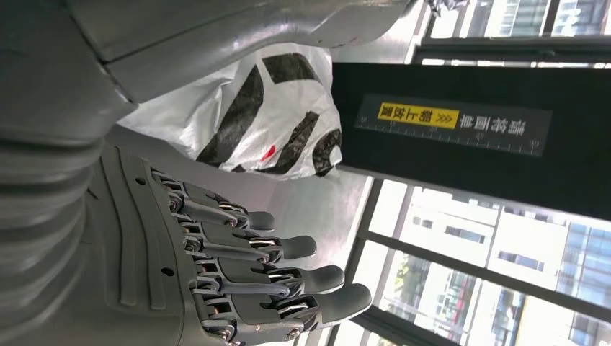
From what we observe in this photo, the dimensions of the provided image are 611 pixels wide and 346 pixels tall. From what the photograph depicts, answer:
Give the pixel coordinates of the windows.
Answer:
(496, 253)

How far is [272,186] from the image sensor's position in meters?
0.414

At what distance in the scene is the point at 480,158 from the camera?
316 millimetres

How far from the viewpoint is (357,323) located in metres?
2.313

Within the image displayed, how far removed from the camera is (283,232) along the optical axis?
507 mm

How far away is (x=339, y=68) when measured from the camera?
0.428 meters
